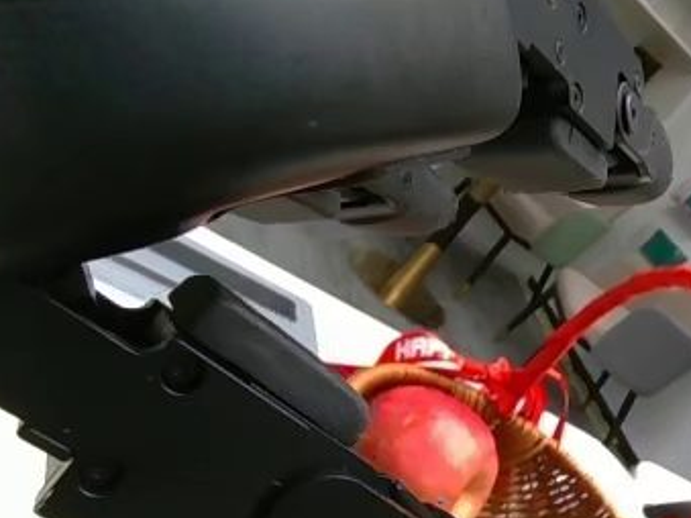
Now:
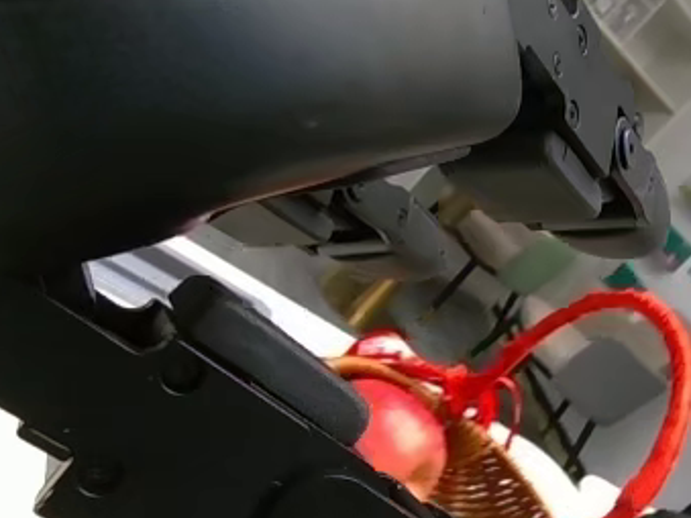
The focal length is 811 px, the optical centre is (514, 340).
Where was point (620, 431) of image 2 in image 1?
[662, 400]
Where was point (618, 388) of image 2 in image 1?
[660, 359]
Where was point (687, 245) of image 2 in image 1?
out of view
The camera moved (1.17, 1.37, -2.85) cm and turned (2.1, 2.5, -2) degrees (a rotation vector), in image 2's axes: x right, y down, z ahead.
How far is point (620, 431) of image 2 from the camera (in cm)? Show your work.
Match in image 1: (662, 400)
Lens distortion: small
With the camera's turn undone = (662, 400) rotated by (-2.1, -2.5, 2) degrees = (623, 434)
Shift in x = 623 - 620 = 3 px, too small to triangulate
Estimated depth ≈ 340.6 cm
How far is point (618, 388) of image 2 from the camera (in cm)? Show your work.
Match in image 1: (660, 359)
Lens distortion: small
With the camera's turn undone = (660, 359) rotated by (-2.1, -2.5, 2) degrees = (623, 393)
Shift in x = 623 - 618 = 5 px, too small to triangulate
Estimated depth ≈ 305.0 cm
